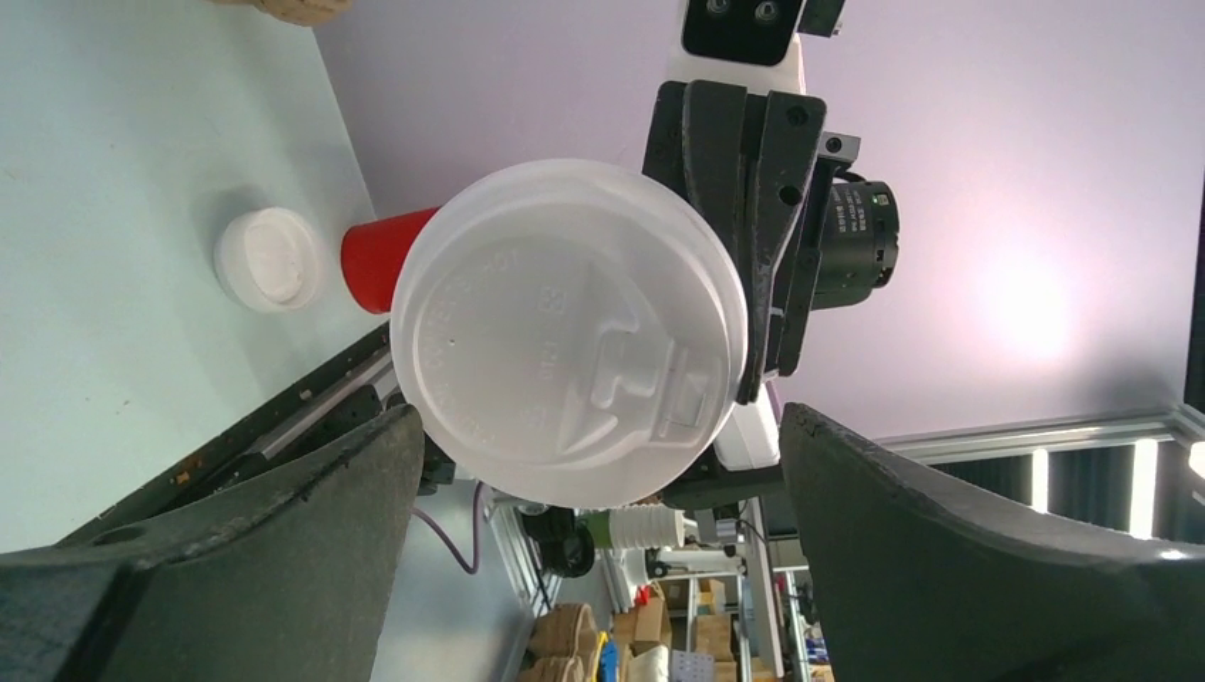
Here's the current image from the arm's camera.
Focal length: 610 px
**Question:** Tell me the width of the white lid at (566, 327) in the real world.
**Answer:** 3.2 inches

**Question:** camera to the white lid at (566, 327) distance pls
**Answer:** 5.4 inches

